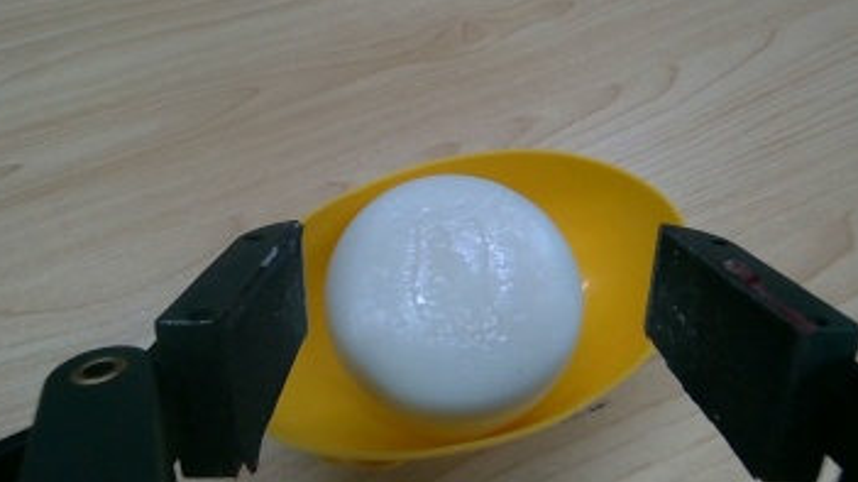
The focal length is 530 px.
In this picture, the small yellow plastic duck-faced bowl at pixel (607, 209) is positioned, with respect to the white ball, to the right.
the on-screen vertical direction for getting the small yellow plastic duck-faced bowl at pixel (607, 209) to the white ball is down
